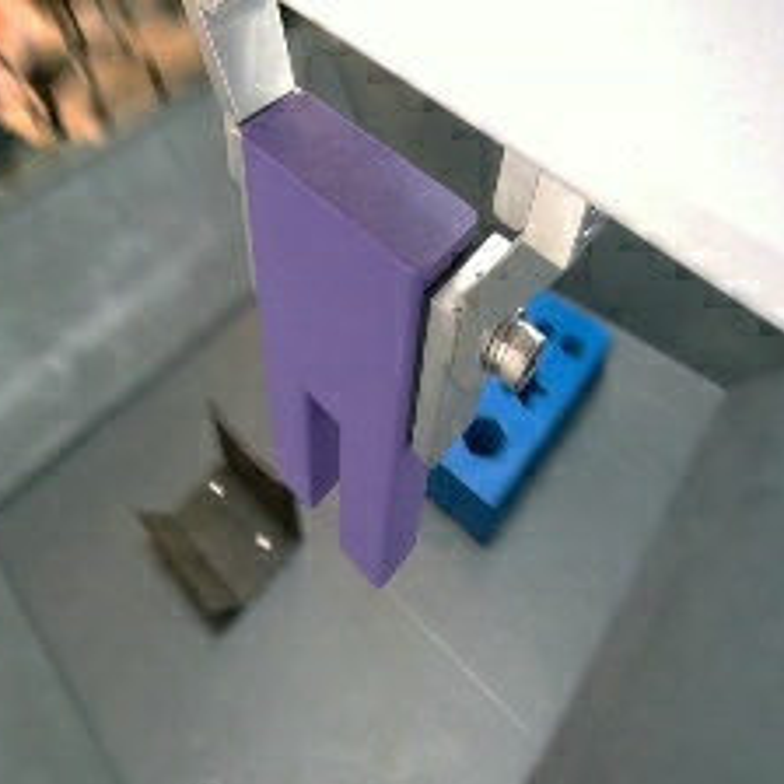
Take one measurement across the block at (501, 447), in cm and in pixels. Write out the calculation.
Physical size ≈ 23.3 cm
Edge pixels: (459, 522), (579, 312)
Size in pixels = √((579 - 459)² + (522 - 312)²) = 242 px
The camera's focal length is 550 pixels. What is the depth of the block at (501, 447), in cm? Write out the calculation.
Distance from the camera = focal length · physical size / size in pixels = 550 · 23.3 / 242 = 53.0 cm
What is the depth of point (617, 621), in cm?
46.7
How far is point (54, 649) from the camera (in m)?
0.51
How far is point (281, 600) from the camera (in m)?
0.51
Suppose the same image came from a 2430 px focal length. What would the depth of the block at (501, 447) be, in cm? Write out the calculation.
Distance from the camera = focal length · physical size / size in pixels = 2430 · 23.3 / 242 = 234.0 cm
